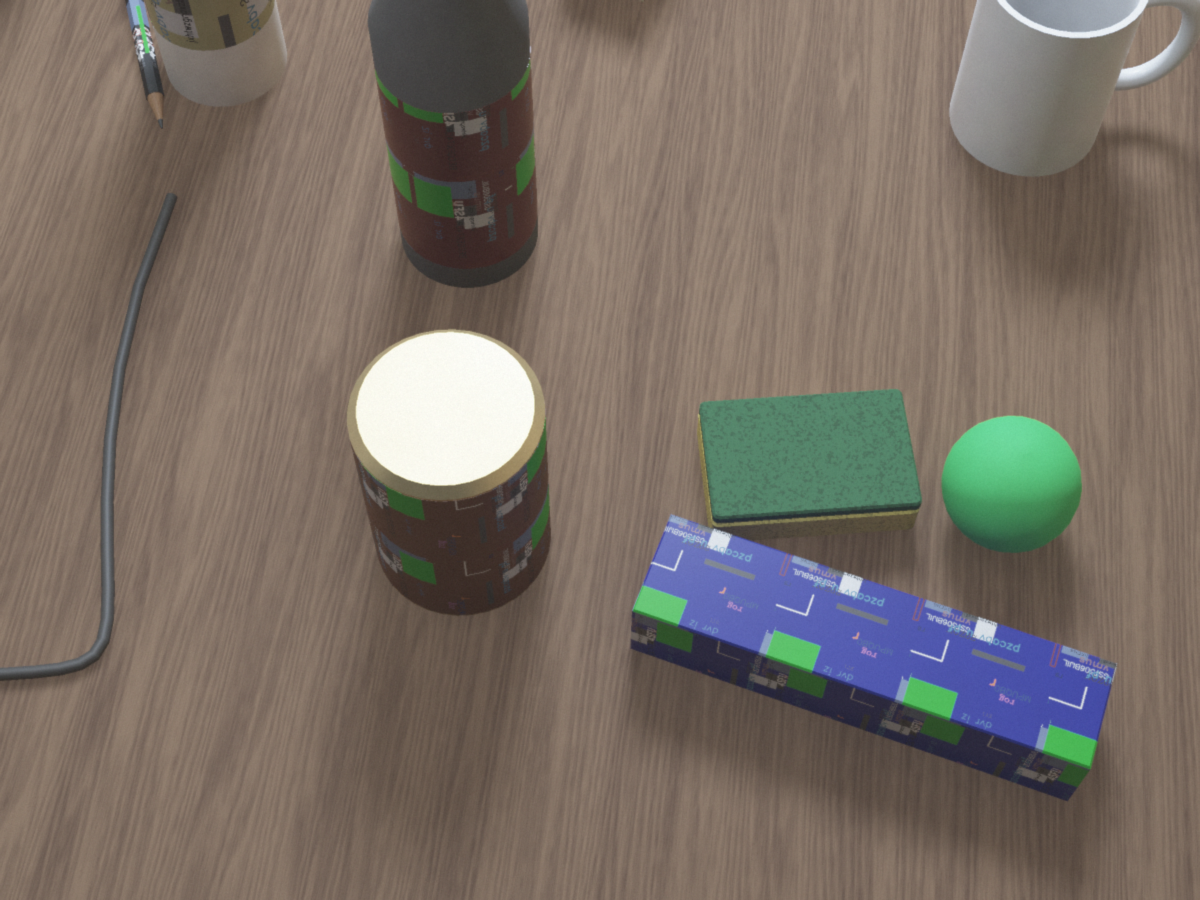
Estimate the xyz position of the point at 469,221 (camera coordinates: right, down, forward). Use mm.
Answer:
(-57, -100, 780)

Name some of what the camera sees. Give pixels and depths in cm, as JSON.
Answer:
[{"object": "sponge", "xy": [808, 465], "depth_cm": 75.0}, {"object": "can", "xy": [453, 469], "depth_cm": 65.1}]

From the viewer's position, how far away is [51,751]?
71.3 centimetres

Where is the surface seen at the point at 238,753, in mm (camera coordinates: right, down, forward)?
(-144, 121, 713)

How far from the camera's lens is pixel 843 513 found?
2.438ft

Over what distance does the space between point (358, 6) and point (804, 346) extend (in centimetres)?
29.7

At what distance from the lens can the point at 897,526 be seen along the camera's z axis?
0.758 m

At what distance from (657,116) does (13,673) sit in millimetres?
396

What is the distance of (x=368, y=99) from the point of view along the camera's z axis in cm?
87.9

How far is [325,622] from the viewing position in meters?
0.741

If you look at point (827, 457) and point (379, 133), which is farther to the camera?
point (379, 133)

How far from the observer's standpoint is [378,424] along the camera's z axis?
66.1 centimetres

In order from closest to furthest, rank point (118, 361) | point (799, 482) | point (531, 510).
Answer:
point (531, 510) < point (799, 482) < point (118, 361)

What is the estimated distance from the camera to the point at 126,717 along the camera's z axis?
28.37 inches

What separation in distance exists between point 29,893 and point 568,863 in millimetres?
207

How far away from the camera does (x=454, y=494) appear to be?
649 mm

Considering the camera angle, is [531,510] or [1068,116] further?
[1068,116]

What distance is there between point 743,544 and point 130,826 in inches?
10.42
